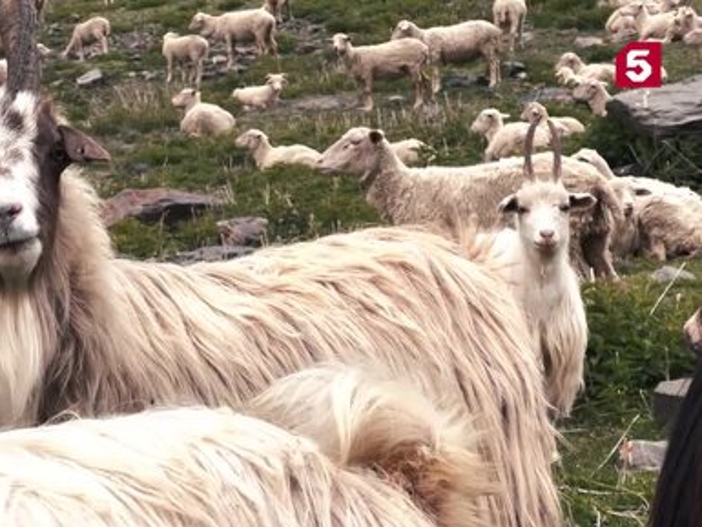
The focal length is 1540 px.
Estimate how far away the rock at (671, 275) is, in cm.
1082.0
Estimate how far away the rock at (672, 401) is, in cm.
755.9
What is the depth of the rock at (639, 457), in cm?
714.5
